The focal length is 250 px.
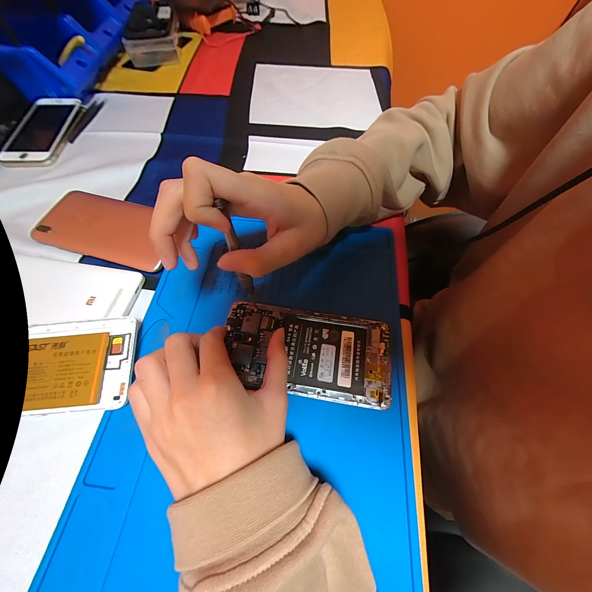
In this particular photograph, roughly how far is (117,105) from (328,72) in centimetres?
36.0

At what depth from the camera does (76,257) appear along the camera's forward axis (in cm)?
25.5

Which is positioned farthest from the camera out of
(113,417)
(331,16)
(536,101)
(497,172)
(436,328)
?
(331,16)

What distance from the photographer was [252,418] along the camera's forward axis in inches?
5.85

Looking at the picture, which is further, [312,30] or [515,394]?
[312,30]

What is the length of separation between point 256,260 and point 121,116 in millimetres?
450

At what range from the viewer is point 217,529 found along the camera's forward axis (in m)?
0.119

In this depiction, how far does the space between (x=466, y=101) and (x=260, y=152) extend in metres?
0.241

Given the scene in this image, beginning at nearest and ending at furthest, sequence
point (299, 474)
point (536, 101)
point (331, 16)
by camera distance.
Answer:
point (299, 474) < point (536, 101) < point (331, 16)

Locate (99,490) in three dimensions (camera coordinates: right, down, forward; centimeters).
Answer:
(-13.3, 13.1, 16.9)

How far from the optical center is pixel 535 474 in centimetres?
17.3

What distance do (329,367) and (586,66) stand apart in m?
0.299

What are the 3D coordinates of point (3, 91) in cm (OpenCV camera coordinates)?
(-42.8, -29.9, 36.6)

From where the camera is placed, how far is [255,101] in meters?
0.394

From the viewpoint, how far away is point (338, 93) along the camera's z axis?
0.411 m

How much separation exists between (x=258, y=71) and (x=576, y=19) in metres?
0.412

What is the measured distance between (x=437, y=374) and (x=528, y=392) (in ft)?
0.400

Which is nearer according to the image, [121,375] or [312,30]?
[121,375]

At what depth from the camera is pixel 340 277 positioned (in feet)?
0.803

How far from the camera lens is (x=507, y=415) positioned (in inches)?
8.58

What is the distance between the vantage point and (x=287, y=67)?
0.448 metres

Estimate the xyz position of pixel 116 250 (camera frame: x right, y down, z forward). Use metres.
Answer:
(-0.183, -0.046, 0.255)

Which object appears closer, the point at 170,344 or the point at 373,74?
the point at 170,344
